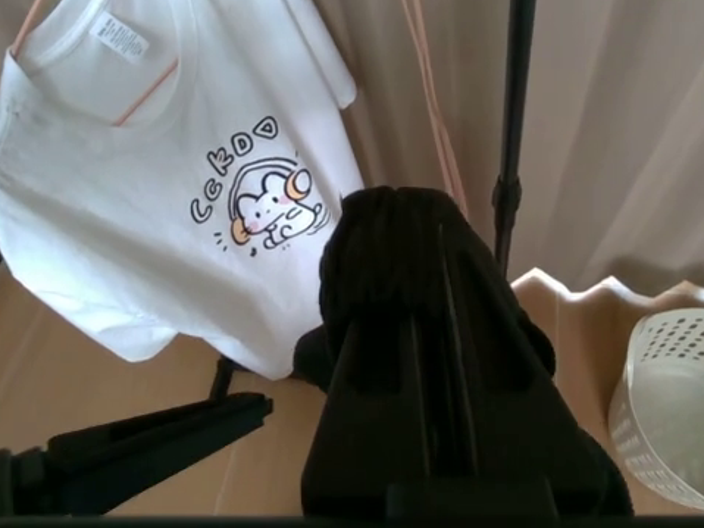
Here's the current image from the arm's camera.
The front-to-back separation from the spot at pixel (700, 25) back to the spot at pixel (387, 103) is 21.6 cm.
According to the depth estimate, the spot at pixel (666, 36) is 61.1 cm from the camera.
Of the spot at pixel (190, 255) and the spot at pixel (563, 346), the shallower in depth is the spot at pixel (190, 255).
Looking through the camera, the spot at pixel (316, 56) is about 68.2 cm away.
